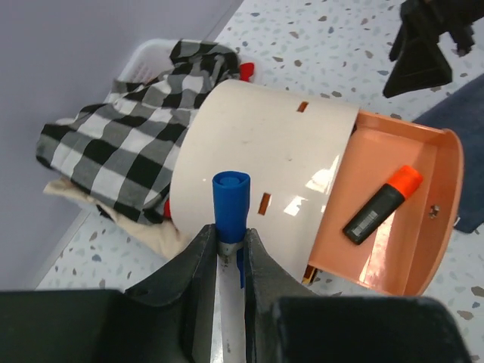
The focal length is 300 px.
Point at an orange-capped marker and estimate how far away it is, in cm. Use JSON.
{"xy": [405, 181], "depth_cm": 32.0}
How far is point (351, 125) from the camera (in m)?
0.291
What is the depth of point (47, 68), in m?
0.432
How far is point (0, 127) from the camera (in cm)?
41.3
